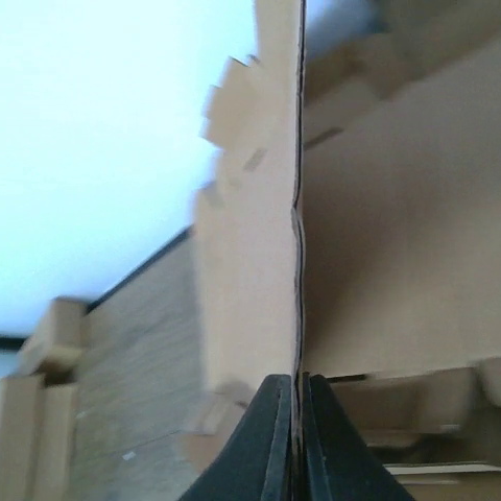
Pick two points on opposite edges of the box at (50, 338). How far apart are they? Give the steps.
Physical span: about 12.4 cm
Edge pixels: (50, 374), (52, 301)
Span in the image = sqrt((52 - 50)^2 + (374 - 301)^2) = 73 px
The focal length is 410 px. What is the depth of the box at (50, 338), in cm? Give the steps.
Distance from the camera = focal length * physical span / span in the image = 410 * 12.4 / 73 = 69.6 cm
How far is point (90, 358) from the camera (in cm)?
66.3
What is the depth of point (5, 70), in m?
0.32
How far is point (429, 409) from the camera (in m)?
0.22
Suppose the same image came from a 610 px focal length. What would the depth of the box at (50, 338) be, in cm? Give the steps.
Distance from the camera = focal length * physical span / span in the image = 610 * 12.4 / 73 = 103.6 cm
